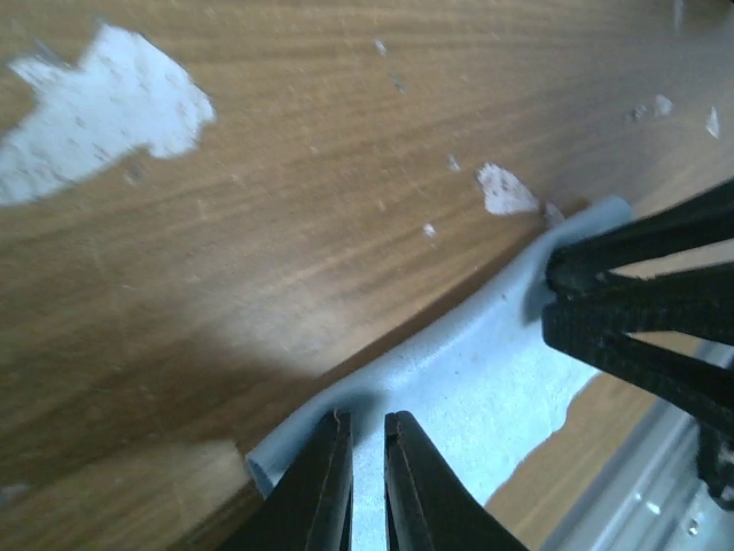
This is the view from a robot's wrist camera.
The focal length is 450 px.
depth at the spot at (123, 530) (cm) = 7
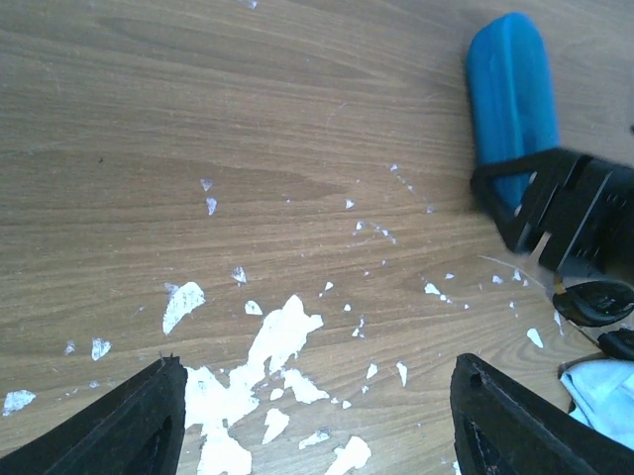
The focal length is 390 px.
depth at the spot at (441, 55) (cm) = 29
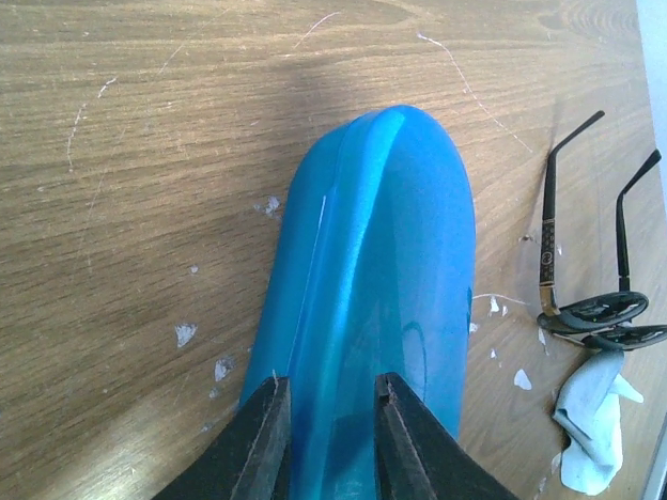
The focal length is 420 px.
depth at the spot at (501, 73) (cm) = 23
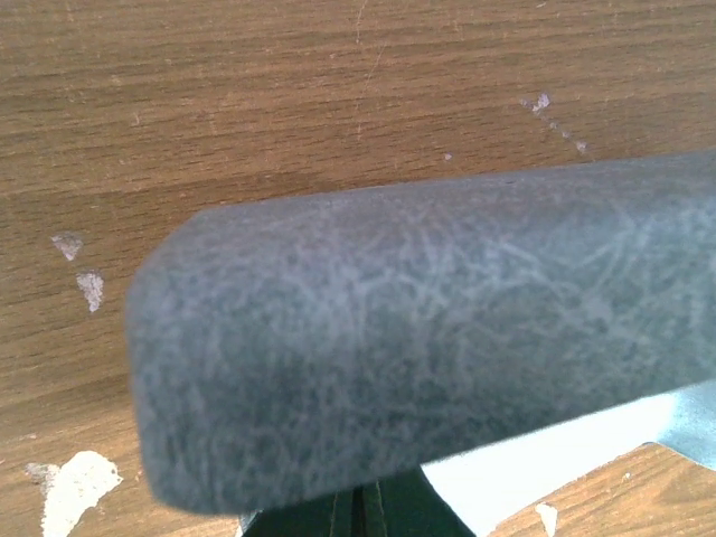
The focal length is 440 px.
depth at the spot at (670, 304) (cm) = 3
